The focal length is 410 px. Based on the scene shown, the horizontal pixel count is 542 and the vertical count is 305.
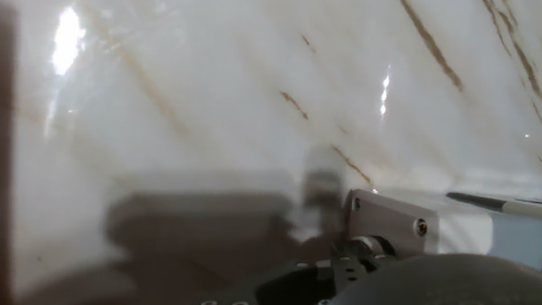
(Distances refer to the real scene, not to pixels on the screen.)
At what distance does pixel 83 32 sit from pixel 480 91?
0.247 meters

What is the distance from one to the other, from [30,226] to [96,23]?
0.323ft

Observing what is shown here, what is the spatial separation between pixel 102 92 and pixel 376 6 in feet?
0.536

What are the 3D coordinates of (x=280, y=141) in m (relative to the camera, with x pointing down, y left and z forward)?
(-0.006, -0.005, 0.231)

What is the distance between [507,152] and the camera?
29.2 centimetres

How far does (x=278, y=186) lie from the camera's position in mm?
232

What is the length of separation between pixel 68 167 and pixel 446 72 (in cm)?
23.1

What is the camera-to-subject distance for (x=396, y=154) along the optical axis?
0.851 feet

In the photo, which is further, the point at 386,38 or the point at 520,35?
the point at 520,35

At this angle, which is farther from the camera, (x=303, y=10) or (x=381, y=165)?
(x=381, y=165)

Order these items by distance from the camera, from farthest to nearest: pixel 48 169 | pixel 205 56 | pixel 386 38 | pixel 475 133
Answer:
pixel 475 133 → pixel 386 38 → pixel 205 56 → pixel 48 169

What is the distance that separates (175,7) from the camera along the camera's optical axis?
208 millimetres

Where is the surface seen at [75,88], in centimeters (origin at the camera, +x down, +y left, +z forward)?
(-3.0, 9.1, 19.4)

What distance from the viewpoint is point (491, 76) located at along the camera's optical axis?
11.16 inches

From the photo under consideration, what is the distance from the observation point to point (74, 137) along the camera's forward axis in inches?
7.68

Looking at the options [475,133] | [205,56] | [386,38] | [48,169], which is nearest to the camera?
[48,169]

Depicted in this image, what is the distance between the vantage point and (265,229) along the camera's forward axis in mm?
230

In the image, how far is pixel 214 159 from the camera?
218 millimetres

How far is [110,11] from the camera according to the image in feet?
0.650

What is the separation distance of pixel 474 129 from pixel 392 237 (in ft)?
0.421

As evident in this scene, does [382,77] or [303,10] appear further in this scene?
[382,77]

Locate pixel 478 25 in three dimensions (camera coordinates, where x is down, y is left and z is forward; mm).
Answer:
(-86, -140, 277)

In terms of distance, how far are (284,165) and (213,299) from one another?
0.423ft
